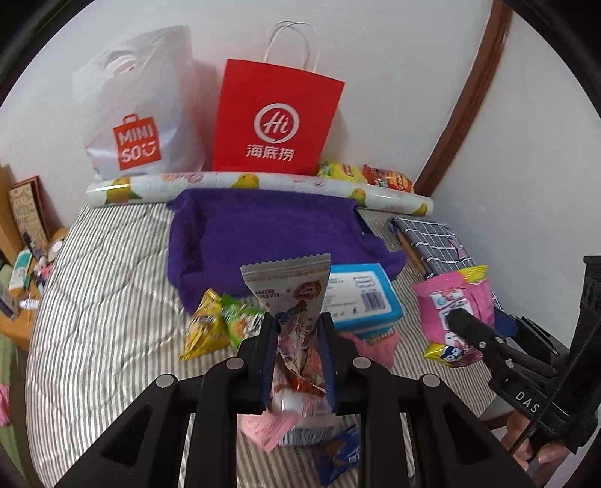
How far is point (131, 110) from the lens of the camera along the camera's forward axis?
245mm

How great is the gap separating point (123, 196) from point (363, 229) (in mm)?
464

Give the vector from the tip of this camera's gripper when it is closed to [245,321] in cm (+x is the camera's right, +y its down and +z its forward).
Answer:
(-4.7, 2.2, 7.8)

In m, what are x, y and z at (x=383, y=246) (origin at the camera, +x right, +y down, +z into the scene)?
(0.155, -0.026, 0.391)

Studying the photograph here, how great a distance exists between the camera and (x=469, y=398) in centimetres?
24.8

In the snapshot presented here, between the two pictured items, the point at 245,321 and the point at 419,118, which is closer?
the point at 245,321

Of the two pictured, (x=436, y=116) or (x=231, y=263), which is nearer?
(x=231, y=263)

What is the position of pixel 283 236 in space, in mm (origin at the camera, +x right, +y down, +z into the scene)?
(-22, -41, 388)

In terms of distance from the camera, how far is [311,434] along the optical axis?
17.9cm

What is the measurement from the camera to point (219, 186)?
386 mm

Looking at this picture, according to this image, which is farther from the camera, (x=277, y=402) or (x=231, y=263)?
(x=231, y=263)

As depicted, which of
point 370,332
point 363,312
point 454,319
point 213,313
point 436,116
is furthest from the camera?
point 436,116

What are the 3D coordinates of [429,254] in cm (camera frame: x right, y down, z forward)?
(26.9, -1.2, 41.3)

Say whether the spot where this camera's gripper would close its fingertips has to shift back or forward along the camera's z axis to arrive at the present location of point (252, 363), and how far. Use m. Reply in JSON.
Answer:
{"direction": "back", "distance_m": 0.055}

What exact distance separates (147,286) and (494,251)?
32.46 inches

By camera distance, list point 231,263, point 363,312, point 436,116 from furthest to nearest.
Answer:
point 436,116, point 231,263, point 363,312

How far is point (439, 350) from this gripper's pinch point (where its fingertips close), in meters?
0.119

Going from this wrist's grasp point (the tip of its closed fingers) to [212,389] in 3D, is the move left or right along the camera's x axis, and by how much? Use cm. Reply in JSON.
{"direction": "left", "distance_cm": 2.5}

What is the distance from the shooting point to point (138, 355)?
0.199 m

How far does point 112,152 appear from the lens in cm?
28.7

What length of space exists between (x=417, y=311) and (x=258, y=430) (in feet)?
1.033

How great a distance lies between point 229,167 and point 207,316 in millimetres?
330

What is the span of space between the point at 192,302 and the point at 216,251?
9.9cm

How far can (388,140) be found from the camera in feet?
1.900

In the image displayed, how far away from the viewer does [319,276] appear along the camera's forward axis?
0.316 ft

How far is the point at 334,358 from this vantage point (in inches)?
3.02

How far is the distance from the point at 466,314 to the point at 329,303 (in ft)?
0.476
